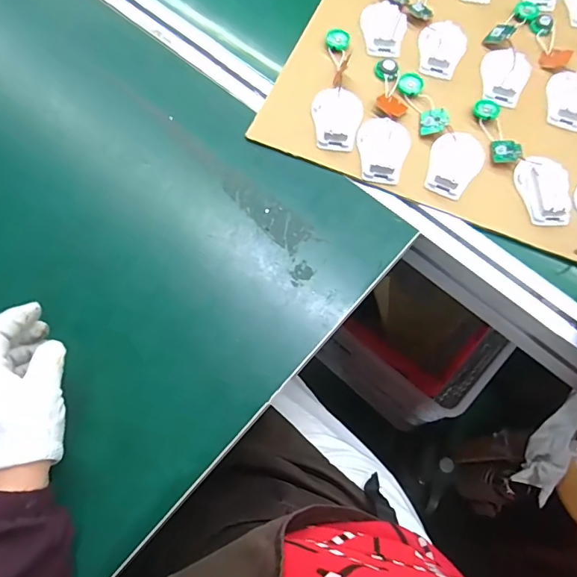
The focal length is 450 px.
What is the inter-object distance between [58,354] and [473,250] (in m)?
0.397

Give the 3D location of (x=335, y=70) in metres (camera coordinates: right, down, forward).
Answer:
(0.052, -0.239, 0.519)

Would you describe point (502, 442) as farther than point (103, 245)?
Yes

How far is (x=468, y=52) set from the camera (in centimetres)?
53.8

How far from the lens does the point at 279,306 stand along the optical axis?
41.7 cm

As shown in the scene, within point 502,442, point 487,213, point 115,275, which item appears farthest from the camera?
point 502,442

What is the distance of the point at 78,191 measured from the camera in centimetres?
44.3

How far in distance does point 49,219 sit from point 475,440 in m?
0.849

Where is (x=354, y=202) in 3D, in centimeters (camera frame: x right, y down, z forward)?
(6.8, -8.6, 46.8)

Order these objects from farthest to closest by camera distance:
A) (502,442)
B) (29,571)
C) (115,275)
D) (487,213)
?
1. (502,442)
2. (487,213)
3. (115,275)
4. (29,571)

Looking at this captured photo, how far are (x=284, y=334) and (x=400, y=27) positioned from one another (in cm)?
38.8

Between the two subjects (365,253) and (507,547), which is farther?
(507,547)

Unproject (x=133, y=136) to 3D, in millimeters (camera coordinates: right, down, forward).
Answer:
(-161, -156, 480)

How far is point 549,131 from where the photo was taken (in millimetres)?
507

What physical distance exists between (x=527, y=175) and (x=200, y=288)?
35.2 cm

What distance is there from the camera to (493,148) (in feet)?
1.598

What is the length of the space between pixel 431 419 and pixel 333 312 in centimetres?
60.2

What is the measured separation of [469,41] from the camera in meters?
0.544

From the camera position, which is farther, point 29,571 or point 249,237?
point 249,237

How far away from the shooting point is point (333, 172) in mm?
481

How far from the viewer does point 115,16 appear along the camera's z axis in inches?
21.92

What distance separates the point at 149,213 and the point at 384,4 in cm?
37.0

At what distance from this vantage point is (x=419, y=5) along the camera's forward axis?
55.6 centimetres
